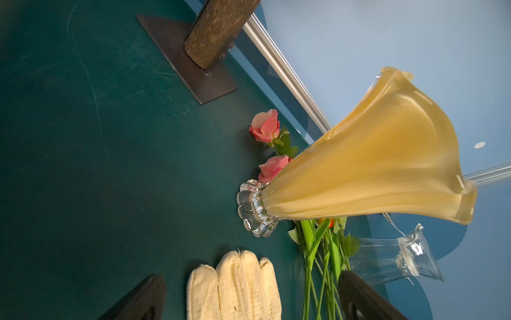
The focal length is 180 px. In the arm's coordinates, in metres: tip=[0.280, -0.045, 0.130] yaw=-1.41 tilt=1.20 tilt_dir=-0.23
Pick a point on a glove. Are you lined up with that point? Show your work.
Glove: at (233, 292)
Going straight down, the gripper lands at: (162, 281)
Offset right in the picture ~ 0.076 m
Offset up in the picture ~ -0.008 m
Picture right, in the arm's axes = (cos(yaw), sin(yaw)) = (cos(-1.41), sin(-1.41)) = (0.160, -0.987)
Picture up, in the arm's axes = (-sin(yaw), cos(yaw)) = (0.987, 0.160)
Move = offset right * picture right + offset up * picture up = 0.076 * (0.160, -0.987) + (-0.008) * (0.987, 0.160) = (0.004, -0.076) m
Goal = tip + move = (0.280, -0.045) + (0.004, -0.076) = (0.284, -0.121) m
Length of the move = sqrt(0.004**2 + (-0.076)**2) = 0.076 m
Lined up (within 0.02 m)? 0.076 >= 0.02, so no
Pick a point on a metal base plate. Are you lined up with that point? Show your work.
Metal base plate: at (167, 32)
Going straight down, the gripper lands at: (162, 281)
Offset right in the picture ~ -0.081 m (as if seen from straight overhead; perspective puts the point's pixel right of the landing spot)
Offset up in the picture ~ 0.313 m
Picture right, in the arm's axes = (cos(yaw), sin(yaw)) = (cos(-1.41), sin(-1.41)) = (0.160, -0.987)
Picture up, in the arm's axes = (-sin(yaw), cos(yaw)) = (0.987, 0.160)
Move = offset right * picture right + offset up * picture up = -0.081 * (0.160, -0.987) + 0.313 * (0.987, 0.160) = (0.296, 0.130) m
Goal = tip + move = (0.280, -0.045) + (0.296, 0.130) = (0.576, 0.085) m
Length of the move = sqrt(0.296**2 + 0.130**2) = 0.323 m
Lined up (within 0.02 m)? 0.323 >= 0.02, so no
